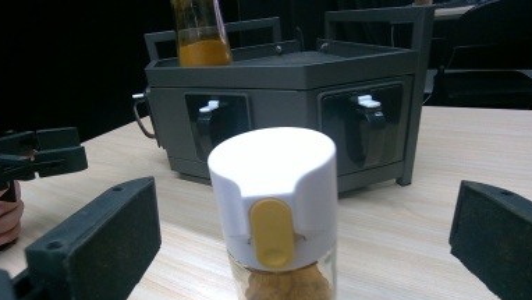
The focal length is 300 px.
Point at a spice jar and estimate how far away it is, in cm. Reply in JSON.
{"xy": [202, 41], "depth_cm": 32.9}
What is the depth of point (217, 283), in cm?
24.2
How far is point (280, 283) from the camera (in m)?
0.141
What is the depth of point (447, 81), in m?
1.521
